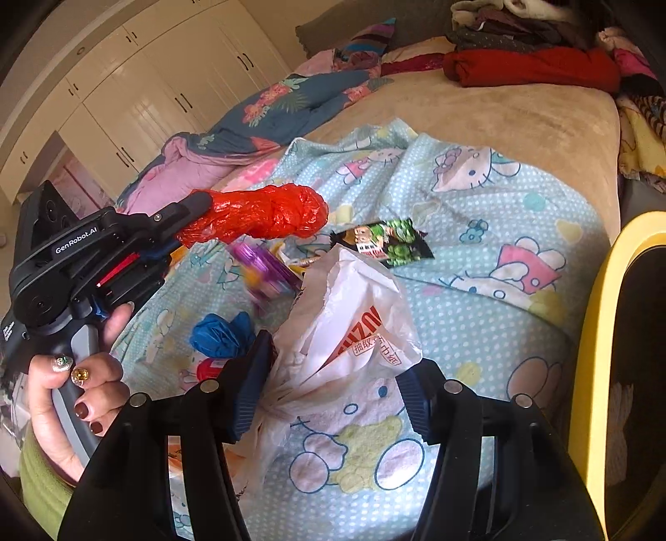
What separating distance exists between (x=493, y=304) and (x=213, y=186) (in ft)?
3.651

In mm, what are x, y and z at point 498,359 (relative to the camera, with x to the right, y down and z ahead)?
(105, 54, 129)

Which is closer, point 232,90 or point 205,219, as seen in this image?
point 205,219

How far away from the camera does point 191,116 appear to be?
1966mm

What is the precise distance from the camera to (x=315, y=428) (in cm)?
15.2

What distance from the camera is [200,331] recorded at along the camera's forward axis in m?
0.198

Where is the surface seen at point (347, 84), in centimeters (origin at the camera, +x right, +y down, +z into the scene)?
(6.0, -70.9, 76.9)

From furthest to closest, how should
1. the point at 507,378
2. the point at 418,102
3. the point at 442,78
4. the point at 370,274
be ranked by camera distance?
the point at 442,78 > the point at 418,102 > the point at 507,378 > the point at 370,274

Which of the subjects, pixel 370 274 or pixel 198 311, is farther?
pixel 198 311

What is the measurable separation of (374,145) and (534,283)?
1.064ft

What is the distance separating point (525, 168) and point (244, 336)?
0.315 m

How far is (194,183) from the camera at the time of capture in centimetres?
96.3

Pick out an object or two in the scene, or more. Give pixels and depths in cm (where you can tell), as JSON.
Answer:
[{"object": "purple wrapper", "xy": [267, 266]}, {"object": "green-and-black snack wrapper", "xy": [385, 241], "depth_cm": 20.6}, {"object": "yellow-rimmed bin", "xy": [600, 333]}, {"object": "red garment", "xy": [529, 69]}, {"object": "red bag", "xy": [267, 214], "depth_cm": 16.6}, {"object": "blanket", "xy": [479, 291], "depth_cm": 15.5}]

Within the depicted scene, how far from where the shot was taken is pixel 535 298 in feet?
0.432

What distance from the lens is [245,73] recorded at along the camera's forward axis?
2028mm

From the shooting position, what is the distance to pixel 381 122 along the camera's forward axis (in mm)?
507

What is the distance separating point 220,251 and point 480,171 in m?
0.381

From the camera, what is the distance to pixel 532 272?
0.466 ft
